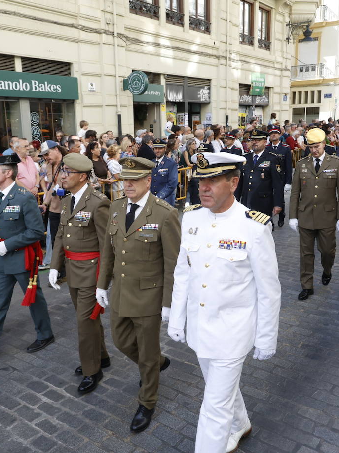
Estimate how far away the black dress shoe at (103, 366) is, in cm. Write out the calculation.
Edge pixels: (74, 373), (110, 361)
True size parallel to the image plane: about 38.4 cm
Size in the image = sqrt((110 - 74)^2 + (373 - 361)^2) = 38 px
Focal length: about 440 px
Distance = focal length * true size / size in the image = 440 * 38.4 / 38 = 444.6 cm
